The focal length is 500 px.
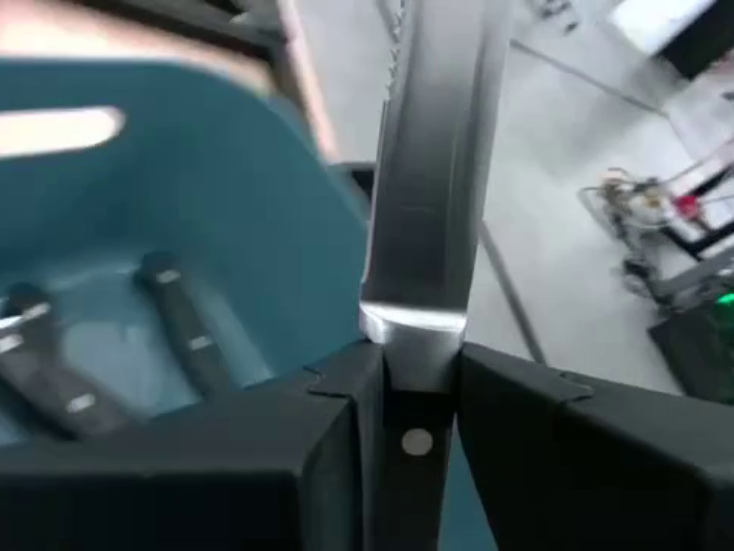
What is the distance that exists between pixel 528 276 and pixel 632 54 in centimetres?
425.1

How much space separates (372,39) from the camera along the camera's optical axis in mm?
2580

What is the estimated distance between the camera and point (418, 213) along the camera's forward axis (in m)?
0.097

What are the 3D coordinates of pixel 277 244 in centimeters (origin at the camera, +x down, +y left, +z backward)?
(-1.6, 4.5, -24.9)

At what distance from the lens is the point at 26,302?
0.733ft

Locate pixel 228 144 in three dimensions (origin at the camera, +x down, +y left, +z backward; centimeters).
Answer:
(-6.1, 6.4, -23.3)

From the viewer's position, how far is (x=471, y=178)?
96mm

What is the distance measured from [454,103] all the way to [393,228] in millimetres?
27

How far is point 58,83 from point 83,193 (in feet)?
0.195

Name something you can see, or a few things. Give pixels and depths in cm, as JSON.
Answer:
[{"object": "black-handled steel knife", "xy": [425, 199], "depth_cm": 9.7}]

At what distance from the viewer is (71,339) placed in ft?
0.774

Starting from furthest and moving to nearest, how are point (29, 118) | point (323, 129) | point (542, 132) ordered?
point (542, 132)
point (323, 129)
point (29, 118)

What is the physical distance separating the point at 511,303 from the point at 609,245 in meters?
1.084

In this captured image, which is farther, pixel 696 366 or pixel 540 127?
pixel 540 127

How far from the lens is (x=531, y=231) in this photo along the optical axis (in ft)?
7.656

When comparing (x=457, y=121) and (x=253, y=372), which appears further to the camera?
(x=253, y=372)

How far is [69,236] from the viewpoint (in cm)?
24.4

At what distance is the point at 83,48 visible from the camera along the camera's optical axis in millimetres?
343
